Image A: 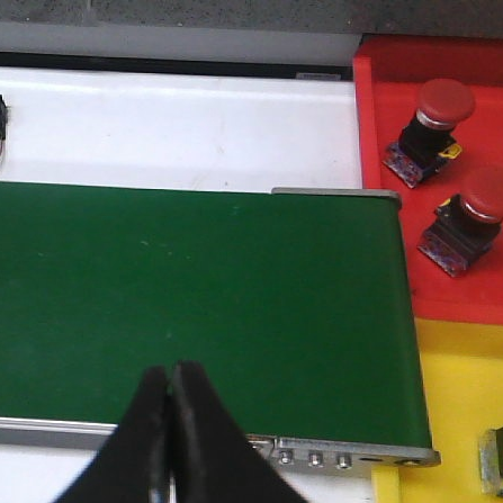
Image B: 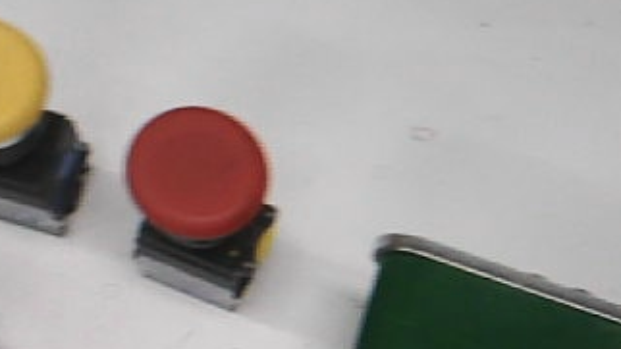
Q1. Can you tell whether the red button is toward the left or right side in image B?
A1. Left.

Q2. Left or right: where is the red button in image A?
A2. Right.

